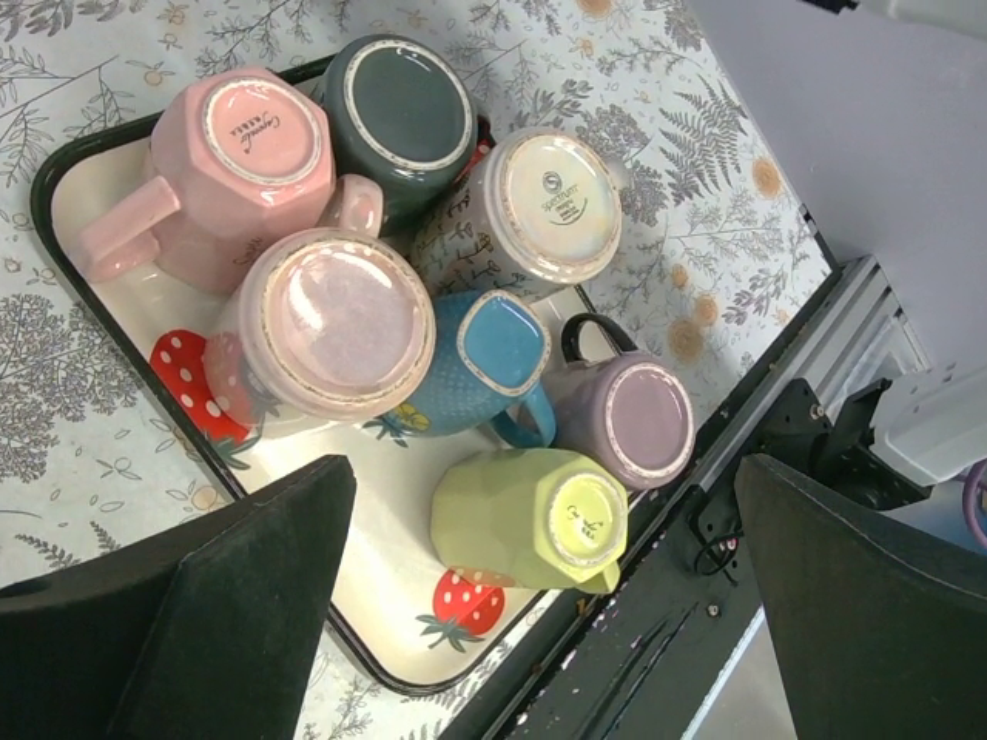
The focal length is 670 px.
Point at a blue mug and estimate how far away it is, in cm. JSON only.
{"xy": [494, 339], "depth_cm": 33.2}
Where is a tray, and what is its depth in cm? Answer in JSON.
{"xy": [394, 578], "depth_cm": 39.1}
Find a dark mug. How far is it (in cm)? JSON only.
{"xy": [394, 96], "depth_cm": 34.1}
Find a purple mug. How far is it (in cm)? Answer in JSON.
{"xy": [620, 401], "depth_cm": 39.5}
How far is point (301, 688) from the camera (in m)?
0.12
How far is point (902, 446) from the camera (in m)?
0.43
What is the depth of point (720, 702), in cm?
51.7
